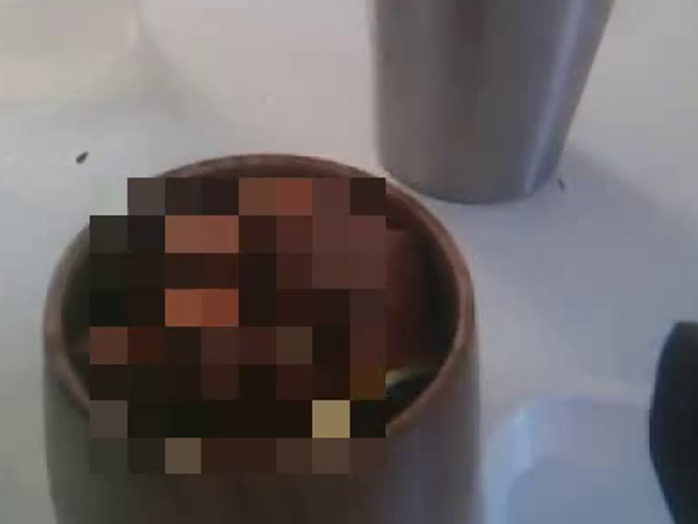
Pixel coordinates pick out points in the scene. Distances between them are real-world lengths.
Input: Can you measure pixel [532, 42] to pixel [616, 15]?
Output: Approximately 148 mm
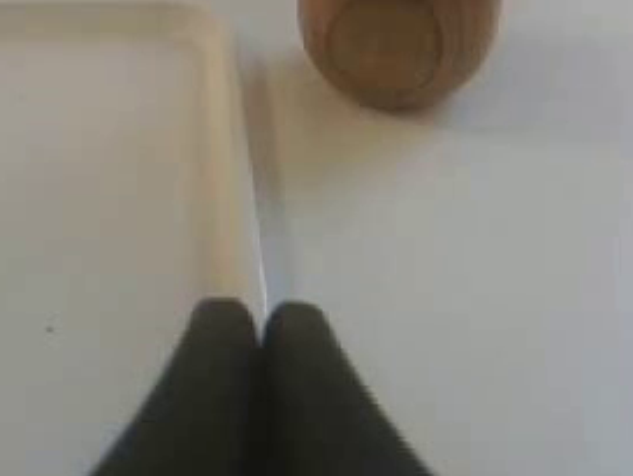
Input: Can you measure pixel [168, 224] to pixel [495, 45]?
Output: Approximately 182 mm
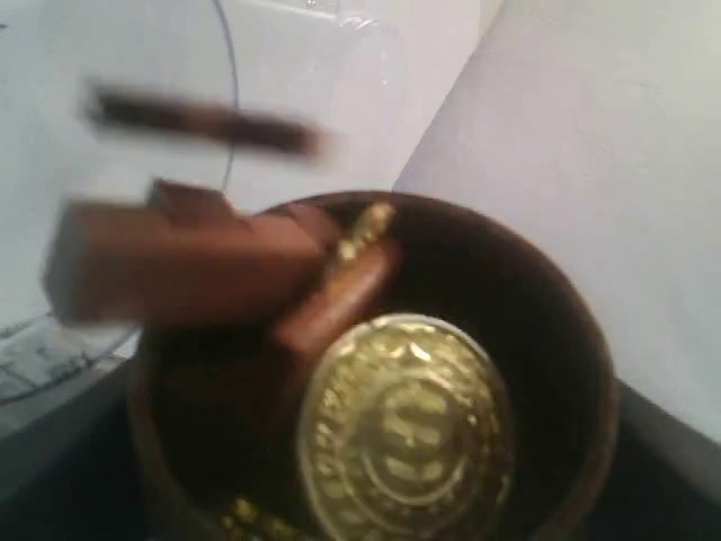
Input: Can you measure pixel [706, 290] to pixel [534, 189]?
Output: Approximately 228 mm
